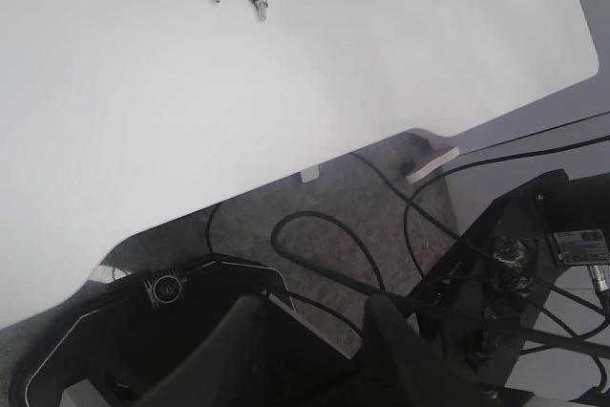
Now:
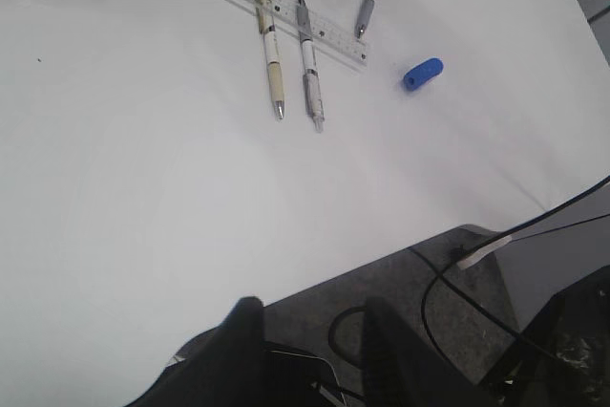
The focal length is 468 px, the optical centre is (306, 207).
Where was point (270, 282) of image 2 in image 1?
[208, 183]
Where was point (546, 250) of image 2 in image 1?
[491, 164]
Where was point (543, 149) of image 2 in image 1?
[496, 52]
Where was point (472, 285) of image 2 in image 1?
[419, 198]
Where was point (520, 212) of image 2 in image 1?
[469, 117]
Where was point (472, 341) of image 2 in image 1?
[416, 250]
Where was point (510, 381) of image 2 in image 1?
[447, 281]
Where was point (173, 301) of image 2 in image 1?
[99, 201]
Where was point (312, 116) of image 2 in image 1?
[254, 0]
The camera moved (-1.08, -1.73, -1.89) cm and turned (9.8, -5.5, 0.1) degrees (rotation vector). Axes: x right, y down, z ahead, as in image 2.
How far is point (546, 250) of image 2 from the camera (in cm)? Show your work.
In image 1: (491, 164)
Lens distortion: small
With the camera's turn undone = (491, 164) rotated by (-9.8, 5.5, -0.1) degrees = (545, 244)
Parallax in y = 244 - 250 = -6 px, too small to triangulate
Depth by eye ≈ 133.0 cm
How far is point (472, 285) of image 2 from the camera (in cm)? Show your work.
In image 1: (419, 198)
Lens distortion: small
With the camera's turn undone = (419, 198) rotated by (-9.8, 5.5, -0.1) degrees = (470, 279)
Parallax in y = 279 - 285 = -6 px, too small to triangulate
Depth by eye ≈ 143.1 cm
